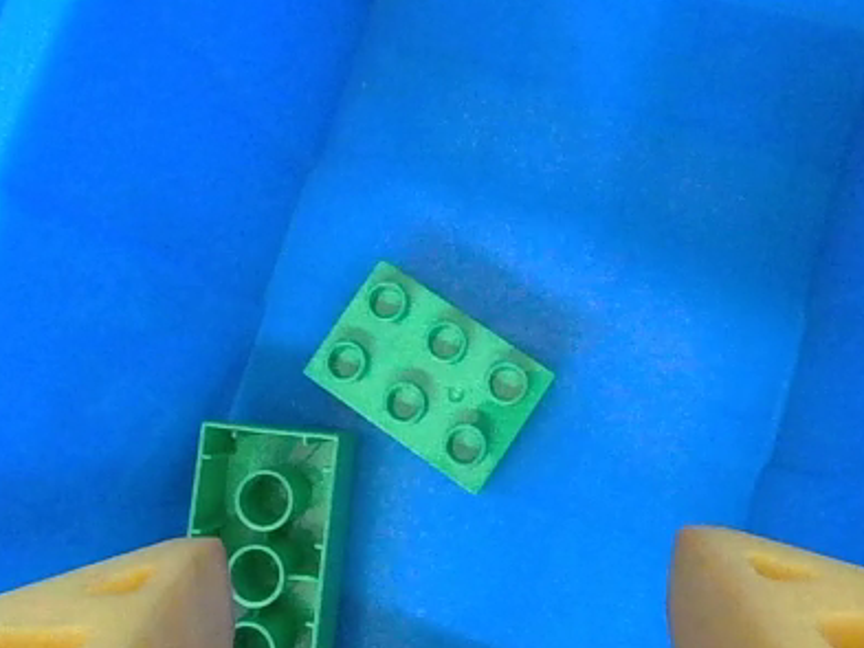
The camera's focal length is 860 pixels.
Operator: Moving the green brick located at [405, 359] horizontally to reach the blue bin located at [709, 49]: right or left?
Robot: right
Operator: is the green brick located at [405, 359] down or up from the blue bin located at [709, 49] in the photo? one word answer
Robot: down
